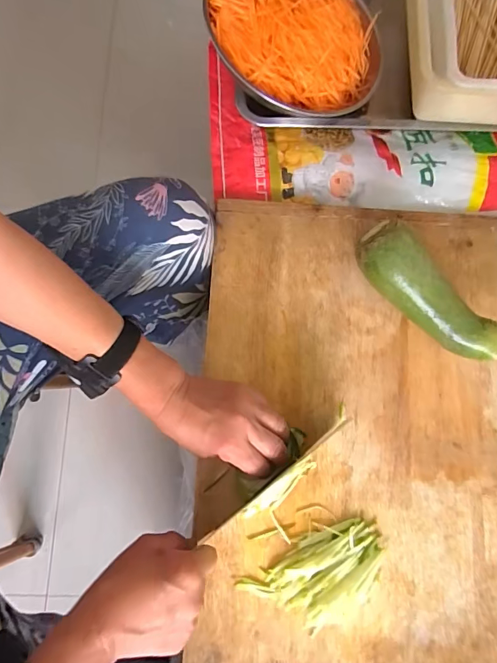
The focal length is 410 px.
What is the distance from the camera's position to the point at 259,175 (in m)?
0.535

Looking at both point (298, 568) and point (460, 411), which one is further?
point (460, 411)

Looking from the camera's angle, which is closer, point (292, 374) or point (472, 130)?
point (292, 374)

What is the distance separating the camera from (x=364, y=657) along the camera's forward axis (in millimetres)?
443

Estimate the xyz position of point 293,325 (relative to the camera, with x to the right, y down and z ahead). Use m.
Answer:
(0.053, -0.010, 0.493)

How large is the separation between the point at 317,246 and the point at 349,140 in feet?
0.550

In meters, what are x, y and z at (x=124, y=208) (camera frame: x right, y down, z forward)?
(-0.127, -0.127, 0.414)

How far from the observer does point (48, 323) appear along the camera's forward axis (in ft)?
1.042

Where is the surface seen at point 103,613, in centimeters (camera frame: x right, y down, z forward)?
(-10.9, 20.8, 31.6)

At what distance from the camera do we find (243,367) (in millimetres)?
480

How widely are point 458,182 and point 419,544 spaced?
1.463ft

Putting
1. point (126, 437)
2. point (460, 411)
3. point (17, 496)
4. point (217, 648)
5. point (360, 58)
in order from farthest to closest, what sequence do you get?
point (126, 437) > point (17, 496) > point (360, 58) > point (460, 411) > point (217, 648)

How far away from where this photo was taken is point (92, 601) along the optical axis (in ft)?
1.053

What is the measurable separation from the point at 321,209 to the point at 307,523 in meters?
0.369

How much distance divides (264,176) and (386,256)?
19.9cm

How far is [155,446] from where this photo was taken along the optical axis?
1.036m

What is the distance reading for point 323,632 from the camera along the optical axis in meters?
0.441

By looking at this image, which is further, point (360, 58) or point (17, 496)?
point (17, 496)

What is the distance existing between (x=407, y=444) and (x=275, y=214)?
0.313 meters

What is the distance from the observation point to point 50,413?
0.938m

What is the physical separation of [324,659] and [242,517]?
0.518ft

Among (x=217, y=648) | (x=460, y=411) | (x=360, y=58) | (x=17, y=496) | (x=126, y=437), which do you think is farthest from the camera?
(x=126, y=437)

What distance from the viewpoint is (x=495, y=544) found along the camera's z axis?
46.3cm
